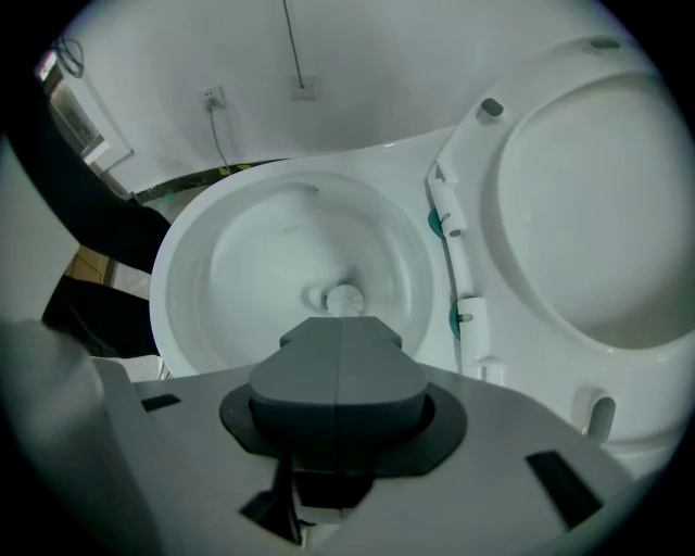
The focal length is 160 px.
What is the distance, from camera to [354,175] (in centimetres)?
23.3

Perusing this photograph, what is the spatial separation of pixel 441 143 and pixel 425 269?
20.3 centimetres

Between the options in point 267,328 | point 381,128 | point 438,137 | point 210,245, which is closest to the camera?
point 438,137

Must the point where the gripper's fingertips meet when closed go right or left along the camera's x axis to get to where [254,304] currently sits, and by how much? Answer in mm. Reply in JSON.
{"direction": "left", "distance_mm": 168}

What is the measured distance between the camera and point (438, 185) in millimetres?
200

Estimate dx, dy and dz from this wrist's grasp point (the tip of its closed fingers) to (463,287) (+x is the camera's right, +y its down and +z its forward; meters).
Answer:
(0.145, -0.039, 0.066)

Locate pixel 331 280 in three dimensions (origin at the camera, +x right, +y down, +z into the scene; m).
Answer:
(-0.039, 0.012, 0.400)

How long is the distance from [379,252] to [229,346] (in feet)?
0.992

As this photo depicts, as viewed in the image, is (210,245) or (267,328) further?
(267,328)

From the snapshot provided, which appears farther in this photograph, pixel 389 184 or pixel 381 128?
pixel 381 128

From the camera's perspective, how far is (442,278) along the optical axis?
0.197 m

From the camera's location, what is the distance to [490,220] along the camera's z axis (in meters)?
0.137

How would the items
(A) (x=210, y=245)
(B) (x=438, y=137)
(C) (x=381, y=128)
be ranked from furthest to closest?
(C) (x=381, y=128) → (A) (x=210, y=245) → (B) (x=438, y=137)

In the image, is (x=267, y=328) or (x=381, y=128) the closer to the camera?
(x=267, y=328)

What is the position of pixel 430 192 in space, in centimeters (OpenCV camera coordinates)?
(13.1, -13.2, 22.8)

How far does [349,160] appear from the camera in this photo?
0.235 meters

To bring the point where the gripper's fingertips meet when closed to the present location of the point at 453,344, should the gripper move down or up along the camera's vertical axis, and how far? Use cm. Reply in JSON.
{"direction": "down", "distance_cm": 3.0}

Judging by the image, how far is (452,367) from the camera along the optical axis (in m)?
0.160

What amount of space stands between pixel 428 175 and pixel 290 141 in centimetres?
64.8

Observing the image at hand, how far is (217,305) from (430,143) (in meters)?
0.432

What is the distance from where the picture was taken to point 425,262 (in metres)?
0.217

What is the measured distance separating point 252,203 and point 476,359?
381 mm

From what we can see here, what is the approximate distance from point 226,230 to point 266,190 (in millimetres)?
99

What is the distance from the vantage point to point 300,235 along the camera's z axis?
0.312 m

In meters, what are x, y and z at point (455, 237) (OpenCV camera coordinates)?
(0.141, -0.051, 0.189)

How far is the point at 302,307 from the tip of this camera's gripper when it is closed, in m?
0.264

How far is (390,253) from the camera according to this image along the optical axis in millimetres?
282
